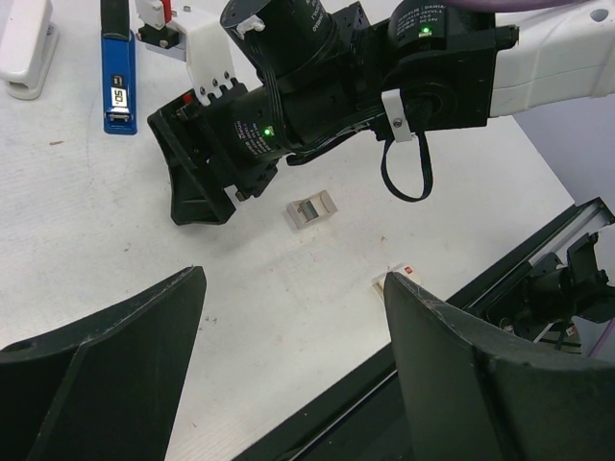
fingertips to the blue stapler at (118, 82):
34.1 centimeters.
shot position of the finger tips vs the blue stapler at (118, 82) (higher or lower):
Lower.
